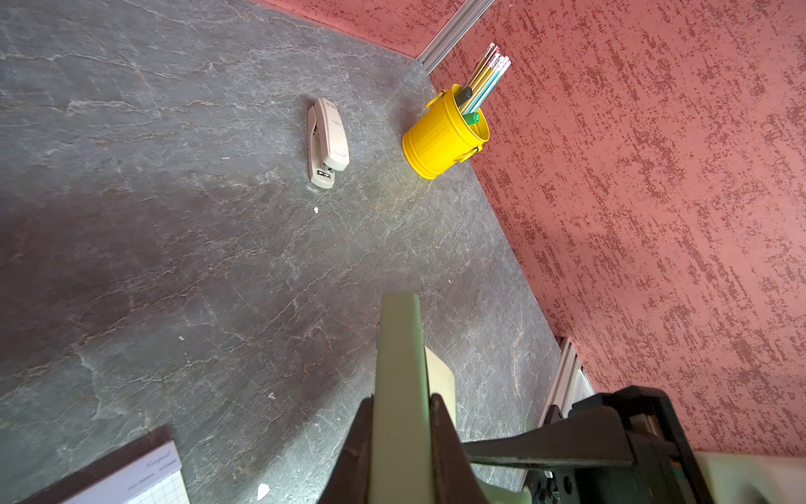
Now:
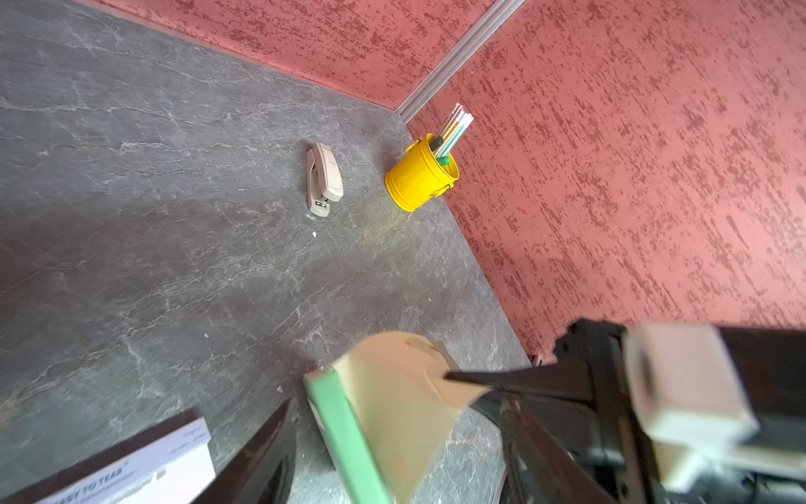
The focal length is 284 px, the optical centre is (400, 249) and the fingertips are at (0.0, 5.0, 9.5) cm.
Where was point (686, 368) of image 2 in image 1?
out of view
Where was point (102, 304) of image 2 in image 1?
[45, 307]
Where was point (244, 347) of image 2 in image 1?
[229, 349]
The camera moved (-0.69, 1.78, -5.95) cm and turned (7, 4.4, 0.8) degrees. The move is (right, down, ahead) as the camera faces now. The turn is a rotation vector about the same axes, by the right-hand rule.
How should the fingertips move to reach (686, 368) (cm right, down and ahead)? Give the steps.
In image 1: out of view, so can't triangulate
Estimated depth ≈ 9.1 cm
Right of the camera ≈ 9.2 cm
Down from the camera ≈ 3.6 cm
From the fingertips = (right, down, depth) - fingertips = (9.2, 3.6, 9.1) - (0.0, 5.0, 9.5) = (9.2, -1.4, -0.4) cm
Between the fingers? no
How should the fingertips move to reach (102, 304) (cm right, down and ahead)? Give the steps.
In image 1: (45, 307)
Lens distortion: small
With the camera's turn undone = (45, 307) rotated by (-7, -4.4, -0.8) degrees = (-31, 359)
Shift in x = -31 - 102 = -133 px
Pixels from centre = -31 - 400 = -431 px
Depth = (focal length * move right - pixels from centre * move ahead) / shift = (284 * (-0.69) - (-431) * (-5.95)) / (-133) = (-195.96 - 2564.45) / (-133) = -2760.41 / (-133) = 20.8 cm
Right of the camera ≈ -21.9 cm
Down from the camera ≈ 3.7 cm
From the fingertips = (right, down, depth) - fingertips = (-21.9, 3.7, 20.8) - (0.0, 5.0, 9.5) = (-21.9, -1.3, 11.3) cm
Between the fingers? no
